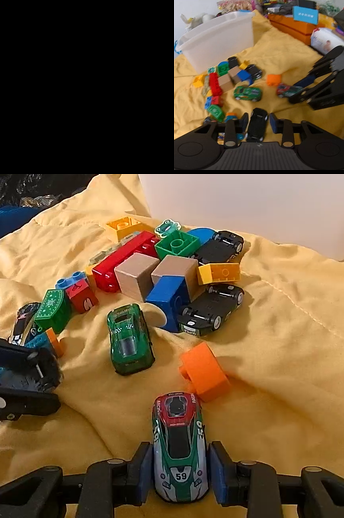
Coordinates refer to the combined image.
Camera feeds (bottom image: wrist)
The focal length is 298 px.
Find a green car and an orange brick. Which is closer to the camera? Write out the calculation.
Green car: at (129, 338), depth: about 19.8 cm
Orange brick: at (204, 372), depth: about 17.6 cm
Depths: 17.6 < 19.8
Answer: orange brick
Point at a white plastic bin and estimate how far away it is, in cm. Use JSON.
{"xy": [248, 176], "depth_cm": 22.2}
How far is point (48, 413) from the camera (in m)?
0.18
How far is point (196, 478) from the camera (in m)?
0.14
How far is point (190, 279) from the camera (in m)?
0.22
